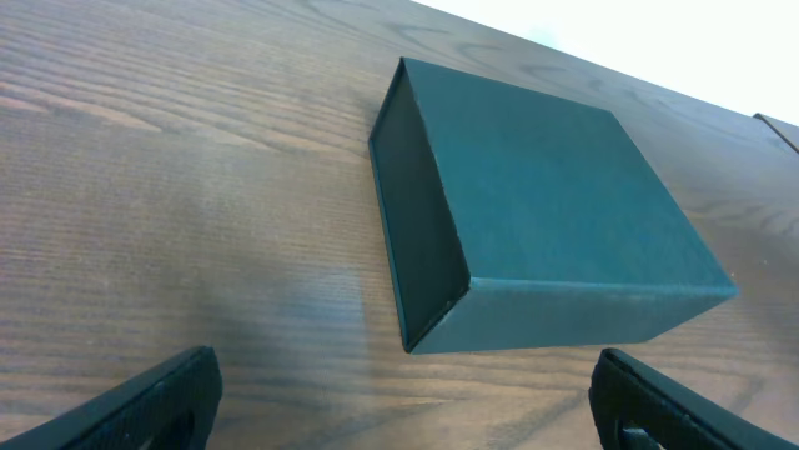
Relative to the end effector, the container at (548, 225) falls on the right.
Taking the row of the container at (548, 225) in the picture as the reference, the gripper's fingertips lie below it.
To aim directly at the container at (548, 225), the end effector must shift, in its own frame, down.
